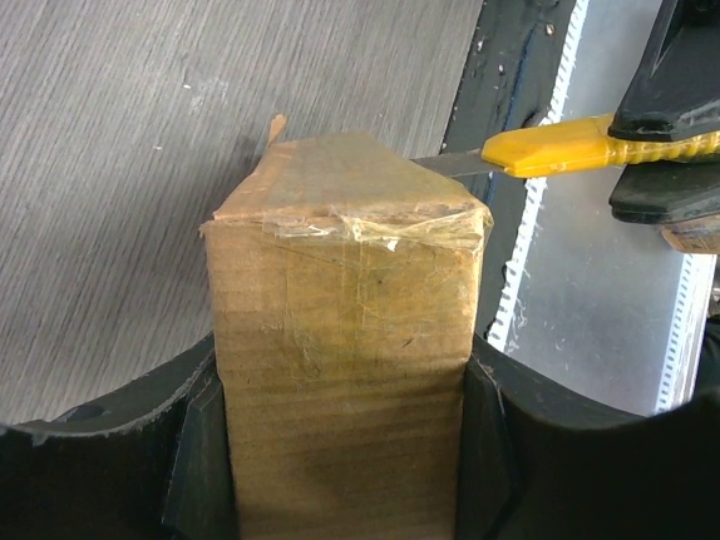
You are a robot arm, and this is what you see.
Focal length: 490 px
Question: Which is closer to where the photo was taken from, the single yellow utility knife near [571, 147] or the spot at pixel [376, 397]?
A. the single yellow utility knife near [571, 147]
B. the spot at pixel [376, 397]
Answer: B

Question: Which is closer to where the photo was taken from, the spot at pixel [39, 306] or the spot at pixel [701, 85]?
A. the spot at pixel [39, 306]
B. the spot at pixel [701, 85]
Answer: B

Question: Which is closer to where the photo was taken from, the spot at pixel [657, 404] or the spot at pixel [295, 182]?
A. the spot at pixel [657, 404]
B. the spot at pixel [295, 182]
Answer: B

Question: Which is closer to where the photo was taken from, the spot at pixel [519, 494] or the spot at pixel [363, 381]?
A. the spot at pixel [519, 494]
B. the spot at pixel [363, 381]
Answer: A

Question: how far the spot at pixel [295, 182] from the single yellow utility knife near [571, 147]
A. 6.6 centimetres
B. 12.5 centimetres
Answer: A

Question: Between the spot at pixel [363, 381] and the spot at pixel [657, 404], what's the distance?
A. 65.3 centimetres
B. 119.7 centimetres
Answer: A

